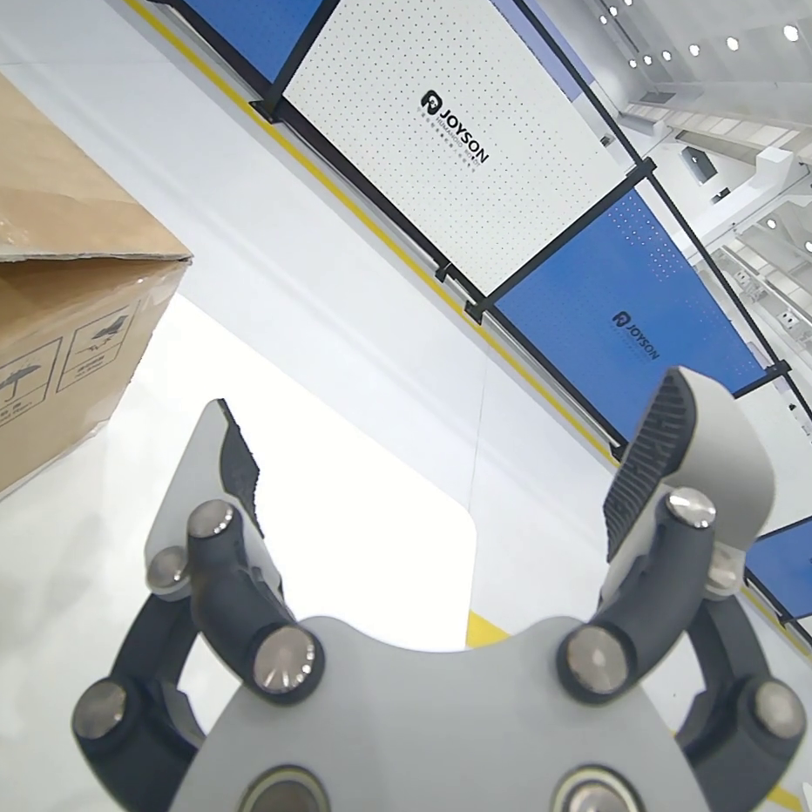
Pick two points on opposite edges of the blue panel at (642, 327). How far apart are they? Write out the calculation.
True size ~ 99.3 cm
Edges: (563, 386), (702, 283)
Size in the image = sqrt((702 - 563)**2 + (386 - 283)**2) = 173 px
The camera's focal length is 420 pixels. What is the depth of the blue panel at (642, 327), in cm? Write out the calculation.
Distance from the camera = focal length * true size / size in the image = 420 * 99.3 / 173 = 241.1 cm
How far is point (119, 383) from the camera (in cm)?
24.2
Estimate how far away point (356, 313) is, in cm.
165.1
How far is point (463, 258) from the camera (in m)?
2.095
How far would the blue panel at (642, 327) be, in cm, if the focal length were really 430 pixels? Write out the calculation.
Distance from the camera = focal length * true size / size in the image = 430 * 99.3 / 173 = 246.8 cm
